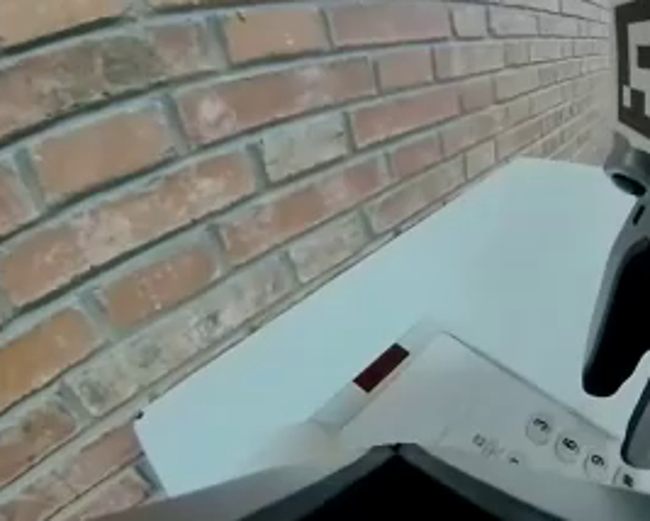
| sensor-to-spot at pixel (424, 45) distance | 45.5 centimeters. |
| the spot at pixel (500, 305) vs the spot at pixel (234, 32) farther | The spot at pixel (500, 305). |
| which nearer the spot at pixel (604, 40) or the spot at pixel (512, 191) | The spot at pixel (512, 191). |
